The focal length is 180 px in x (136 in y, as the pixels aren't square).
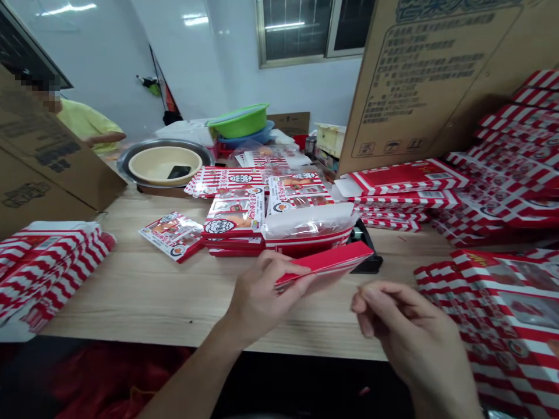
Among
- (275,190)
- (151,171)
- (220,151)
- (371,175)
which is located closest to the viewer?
(275,190)

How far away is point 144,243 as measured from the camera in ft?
1.56

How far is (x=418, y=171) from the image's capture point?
466 millimetres

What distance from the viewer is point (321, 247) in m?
0.28

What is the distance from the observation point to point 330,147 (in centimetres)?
58.2

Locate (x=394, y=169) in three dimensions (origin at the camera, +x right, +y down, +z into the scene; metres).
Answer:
(0.285, -0.135, 0.496)

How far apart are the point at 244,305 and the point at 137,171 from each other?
2.389 feet

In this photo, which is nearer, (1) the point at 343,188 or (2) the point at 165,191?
(1) the point at 343,188

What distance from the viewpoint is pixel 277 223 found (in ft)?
0.83

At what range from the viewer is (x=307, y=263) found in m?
0.22

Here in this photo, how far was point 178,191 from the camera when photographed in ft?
2.26

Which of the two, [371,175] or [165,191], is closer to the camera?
[371,175]

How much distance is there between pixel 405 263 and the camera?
427mm

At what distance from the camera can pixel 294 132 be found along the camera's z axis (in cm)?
197.9

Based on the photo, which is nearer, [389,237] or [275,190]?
[275,190]

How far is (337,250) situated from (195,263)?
356 millimetres

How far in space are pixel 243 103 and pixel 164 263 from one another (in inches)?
69.67

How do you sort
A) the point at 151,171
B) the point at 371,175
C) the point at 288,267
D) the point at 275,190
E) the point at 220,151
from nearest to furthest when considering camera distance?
the point at 288,267, the point at 275,190, the point at 371,175, the point at 151,171, the point at 220,151

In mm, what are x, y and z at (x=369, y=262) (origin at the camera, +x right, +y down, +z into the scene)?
(169, 135, 375)

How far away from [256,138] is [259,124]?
76 millimetres

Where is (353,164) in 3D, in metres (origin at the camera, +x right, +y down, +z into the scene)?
(0.193, -0.158, 0.513)

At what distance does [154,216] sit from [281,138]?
74.0 centimetres

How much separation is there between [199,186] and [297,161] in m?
0.43
